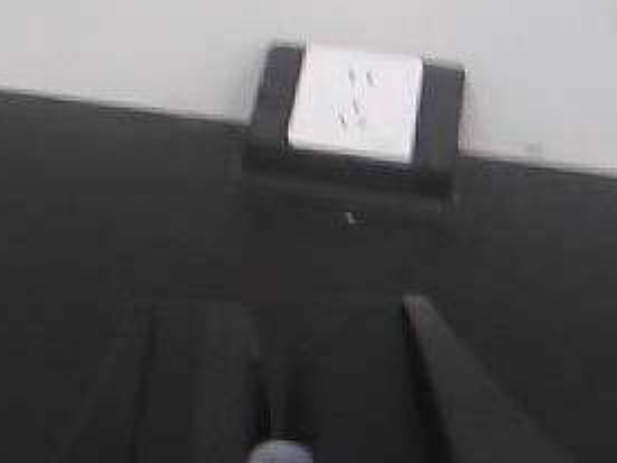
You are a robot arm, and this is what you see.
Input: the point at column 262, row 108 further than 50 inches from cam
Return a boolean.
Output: False
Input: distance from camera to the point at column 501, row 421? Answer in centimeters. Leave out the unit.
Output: 9.8
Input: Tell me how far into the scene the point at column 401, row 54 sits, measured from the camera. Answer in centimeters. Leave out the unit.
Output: 82.6
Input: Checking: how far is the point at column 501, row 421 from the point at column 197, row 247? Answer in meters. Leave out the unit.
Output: 0.604
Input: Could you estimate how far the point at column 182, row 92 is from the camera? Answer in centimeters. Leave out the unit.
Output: 86.7
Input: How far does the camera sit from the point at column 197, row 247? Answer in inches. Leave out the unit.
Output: 27.4
